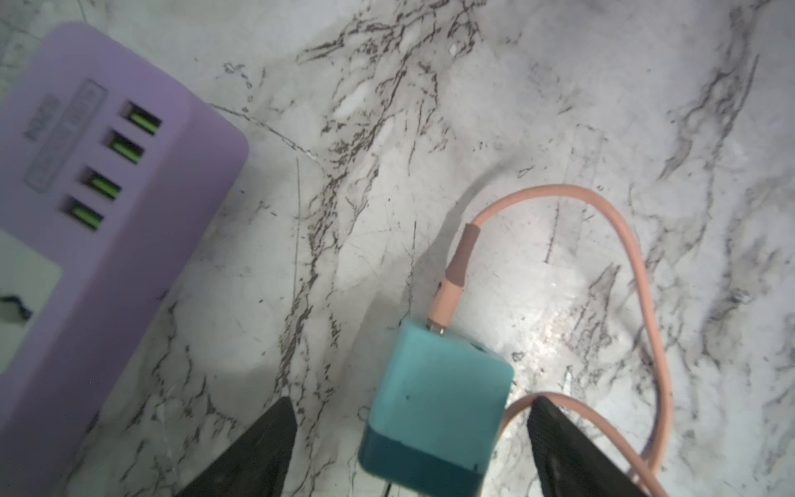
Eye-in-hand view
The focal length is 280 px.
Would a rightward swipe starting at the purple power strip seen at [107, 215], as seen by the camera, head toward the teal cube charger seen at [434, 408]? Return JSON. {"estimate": "yes"}
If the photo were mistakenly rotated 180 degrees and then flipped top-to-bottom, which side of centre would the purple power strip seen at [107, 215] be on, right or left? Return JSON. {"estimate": "right"}
